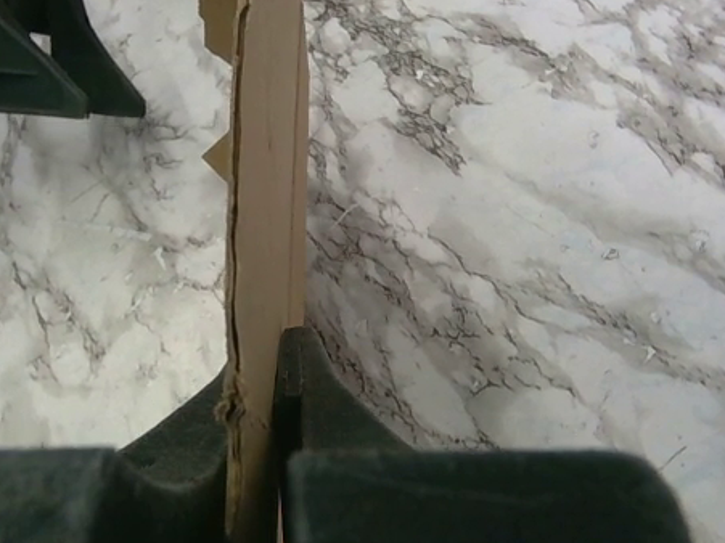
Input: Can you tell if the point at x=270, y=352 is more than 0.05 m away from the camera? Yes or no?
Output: yes
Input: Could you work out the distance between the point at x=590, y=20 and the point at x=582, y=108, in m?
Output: about 0.08 m
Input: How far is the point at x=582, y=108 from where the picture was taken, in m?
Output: about 0.41 m
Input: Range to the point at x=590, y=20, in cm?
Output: about 44 cm
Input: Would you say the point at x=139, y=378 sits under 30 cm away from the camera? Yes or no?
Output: no
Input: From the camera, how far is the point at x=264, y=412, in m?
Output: about 0.09 m
